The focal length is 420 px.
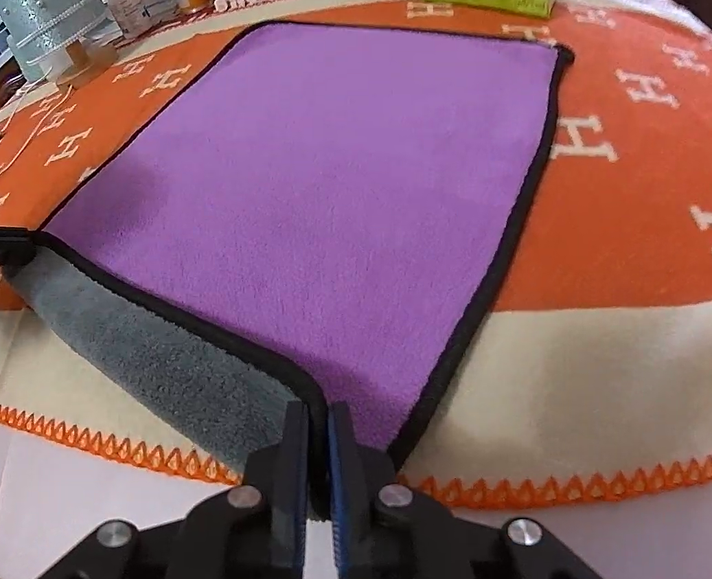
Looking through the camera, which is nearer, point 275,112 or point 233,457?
point 233,457

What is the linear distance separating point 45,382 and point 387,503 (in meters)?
0.21

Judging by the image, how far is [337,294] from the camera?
180 millimetres

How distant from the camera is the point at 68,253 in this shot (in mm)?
217

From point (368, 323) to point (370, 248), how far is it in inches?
1.49

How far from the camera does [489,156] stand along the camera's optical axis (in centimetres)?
21.1

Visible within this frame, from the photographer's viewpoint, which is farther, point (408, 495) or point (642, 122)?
point (642, 122)

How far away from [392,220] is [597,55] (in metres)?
0.26

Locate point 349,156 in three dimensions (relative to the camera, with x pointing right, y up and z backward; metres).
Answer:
(-0.003, 0.074, -0.227)

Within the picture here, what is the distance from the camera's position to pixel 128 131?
0.31 meters

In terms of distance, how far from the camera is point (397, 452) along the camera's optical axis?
14.0 cm

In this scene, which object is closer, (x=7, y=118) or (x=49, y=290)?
(x=49, y=290)

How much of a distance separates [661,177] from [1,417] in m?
0.42

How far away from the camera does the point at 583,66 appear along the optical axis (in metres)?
0.26

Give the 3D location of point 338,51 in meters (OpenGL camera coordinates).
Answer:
(-0.010, 0.192, -0.301)

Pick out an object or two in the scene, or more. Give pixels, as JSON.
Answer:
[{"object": "tabletop", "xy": [669, 564]}]

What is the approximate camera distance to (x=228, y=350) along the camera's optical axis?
152mm

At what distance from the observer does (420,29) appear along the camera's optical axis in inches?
11.92
